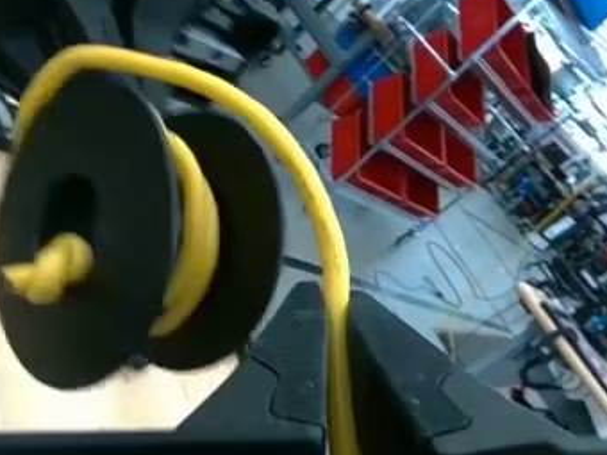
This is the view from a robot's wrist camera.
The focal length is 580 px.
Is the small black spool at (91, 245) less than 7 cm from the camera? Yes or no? no
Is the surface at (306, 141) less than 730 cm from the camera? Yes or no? yes
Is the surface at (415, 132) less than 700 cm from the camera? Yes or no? yes
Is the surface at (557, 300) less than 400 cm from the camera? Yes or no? yes
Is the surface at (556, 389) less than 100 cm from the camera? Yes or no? no
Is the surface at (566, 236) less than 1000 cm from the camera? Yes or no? yes
